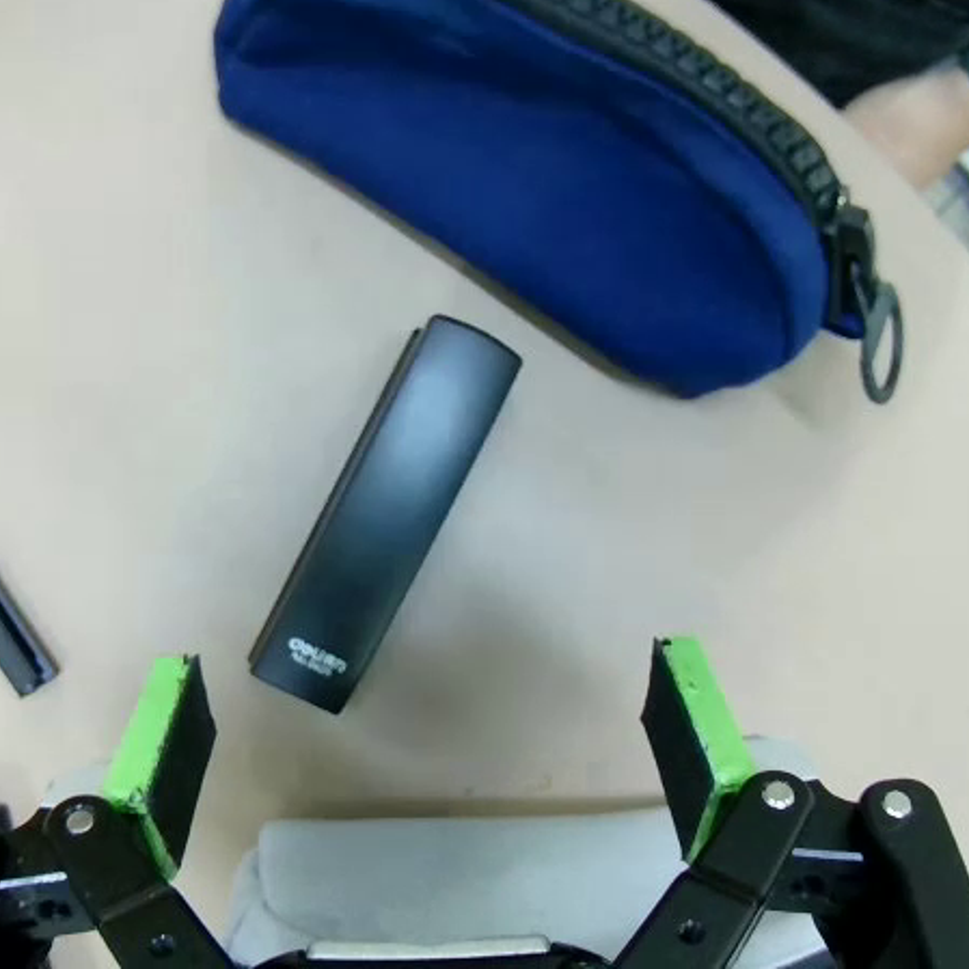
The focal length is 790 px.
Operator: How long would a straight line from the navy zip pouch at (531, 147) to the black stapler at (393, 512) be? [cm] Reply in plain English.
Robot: In the real scene, the navy zip pouch at (531, 147) and the black stapler at (393, 512) are separated by 12 cm, point to point.
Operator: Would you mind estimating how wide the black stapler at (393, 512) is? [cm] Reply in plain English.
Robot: Edge to edge, the black stapler at (393, 512) spans 3 cm.
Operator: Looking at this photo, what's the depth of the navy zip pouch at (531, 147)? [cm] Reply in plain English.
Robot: Seen from the camera, the navy zip pouch at (531, 147) lies at a depth of 22 cm.
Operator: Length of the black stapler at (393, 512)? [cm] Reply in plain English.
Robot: The actual length of the black stapler at (393, 512) is close to 11 cm.
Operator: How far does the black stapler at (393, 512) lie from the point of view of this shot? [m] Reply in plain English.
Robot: Seen from the camera, the black stapler at (393, 512) lies at a depth of 0.21 m.
